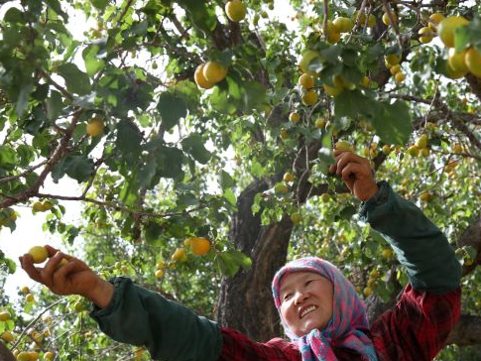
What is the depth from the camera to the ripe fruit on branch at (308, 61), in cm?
147.3
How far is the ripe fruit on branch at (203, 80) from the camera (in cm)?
159.3
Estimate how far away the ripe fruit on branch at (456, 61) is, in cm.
132.7
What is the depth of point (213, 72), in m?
1.50
